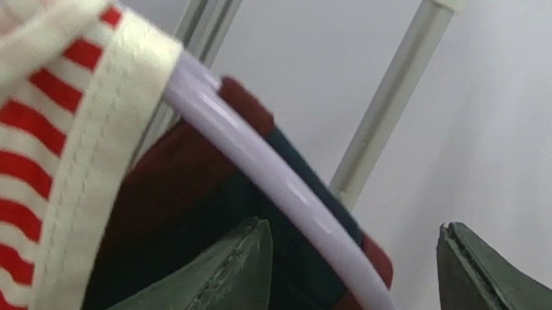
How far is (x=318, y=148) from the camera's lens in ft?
1.79

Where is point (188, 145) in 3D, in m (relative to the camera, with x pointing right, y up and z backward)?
(-0.021, 0.002, -0.155)

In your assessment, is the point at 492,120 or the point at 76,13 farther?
the point at 492,120

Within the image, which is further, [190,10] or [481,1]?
[190,10]

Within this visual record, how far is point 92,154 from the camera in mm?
125

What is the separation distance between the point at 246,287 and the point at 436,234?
38.3cm

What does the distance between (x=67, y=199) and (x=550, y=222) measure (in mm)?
391

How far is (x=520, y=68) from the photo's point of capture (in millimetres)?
449

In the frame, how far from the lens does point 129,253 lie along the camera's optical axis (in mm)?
165

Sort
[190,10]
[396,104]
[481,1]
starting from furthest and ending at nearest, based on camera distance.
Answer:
[190,10]
[481,1]
[396,104]

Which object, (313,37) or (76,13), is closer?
(76,13)

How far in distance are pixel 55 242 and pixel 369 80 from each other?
1.371 feet

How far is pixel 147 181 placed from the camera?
158 mm

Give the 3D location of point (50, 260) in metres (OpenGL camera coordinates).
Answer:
(-0.045, -0.021, -0.130)

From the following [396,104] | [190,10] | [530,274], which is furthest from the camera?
[190,10]

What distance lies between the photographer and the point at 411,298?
0.49 meters

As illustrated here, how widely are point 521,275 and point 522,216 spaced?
37.0cm

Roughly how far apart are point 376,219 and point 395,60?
18.7cm

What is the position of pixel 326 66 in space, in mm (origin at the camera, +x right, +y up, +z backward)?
(47, 79, -545)

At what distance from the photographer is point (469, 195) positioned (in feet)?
1.53

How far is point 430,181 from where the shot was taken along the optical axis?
484mm

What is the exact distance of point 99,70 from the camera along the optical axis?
121 mm

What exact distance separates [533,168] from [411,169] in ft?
0.32
